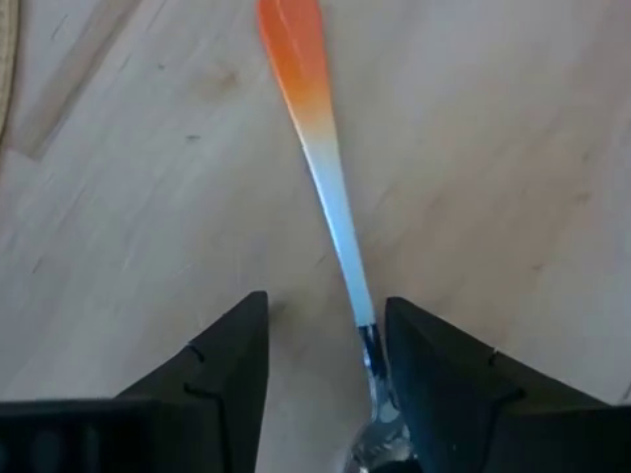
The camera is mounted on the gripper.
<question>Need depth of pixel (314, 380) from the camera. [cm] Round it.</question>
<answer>11 centimeters</answer>
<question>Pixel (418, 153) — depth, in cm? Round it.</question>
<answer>12 centimeters</answer>
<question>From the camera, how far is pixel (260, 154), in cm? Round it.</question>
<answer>11 centimeters</answer>
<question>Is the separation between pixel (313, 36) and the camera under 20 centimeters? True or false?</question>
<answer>true</answer>
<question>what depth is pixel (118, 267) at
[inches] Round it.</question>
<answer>4 inches</answer>
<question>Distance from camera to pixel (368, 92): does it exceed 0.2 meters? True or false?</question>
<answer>false</answer>
